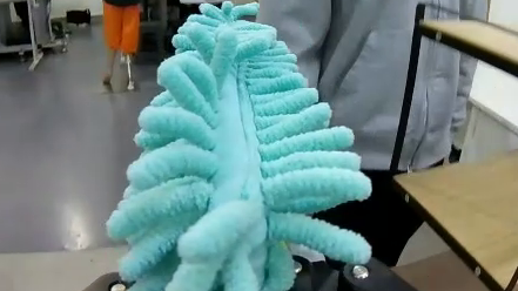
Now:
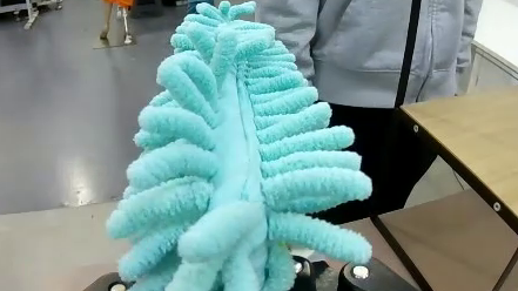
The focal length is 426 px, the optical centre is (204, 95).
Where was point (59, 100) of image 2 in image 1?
[61, 144]
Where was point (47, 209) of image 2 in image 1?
[46, 251]
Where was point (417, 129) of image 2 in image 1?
[408, 199]
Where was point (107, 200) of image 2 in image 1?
[106, 244]
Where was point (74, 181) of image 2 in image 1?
[74, 224]
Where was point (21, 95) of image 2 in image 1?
[24, 137]
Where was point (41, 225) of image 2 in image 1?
[41, 268]
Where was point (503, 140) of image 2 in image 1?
[487, 208]
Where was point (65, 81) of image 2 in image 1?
[67, 125]
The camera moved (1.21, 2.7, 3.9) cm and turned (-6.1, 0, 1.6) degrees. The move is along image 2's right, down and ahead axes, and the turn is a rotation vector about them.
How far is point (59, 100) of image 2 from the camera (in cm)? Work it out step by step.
Match in image 1: (61, 144)
Lens distortion: too large to triangulate
Depth by eye ≈ 262.5 cm
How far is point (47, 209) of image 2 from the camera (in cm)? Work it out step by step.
Match in image 1: (46, 251)
Lens distortion: too large to triangulate
Depth by eye ≈ 173.7 cm
